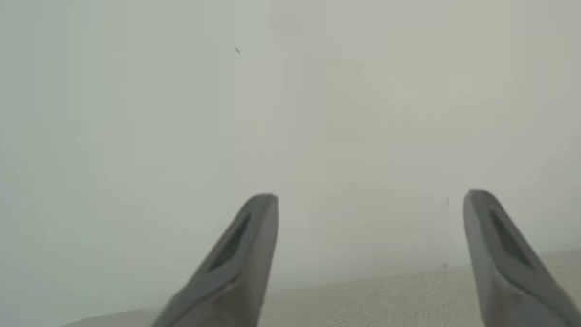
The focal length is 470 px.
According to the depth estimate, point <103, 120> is 73.5cm from the camera.
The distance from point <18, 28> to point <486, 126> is 64.9cm.
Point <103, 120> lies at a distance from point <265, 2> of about 31.8cm.
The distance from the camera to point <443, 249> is 56.5cm.
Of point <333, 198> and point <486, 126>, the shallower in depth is point <486, 126>.
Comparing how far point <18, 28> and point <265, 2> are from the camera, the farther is point <18, 28>.
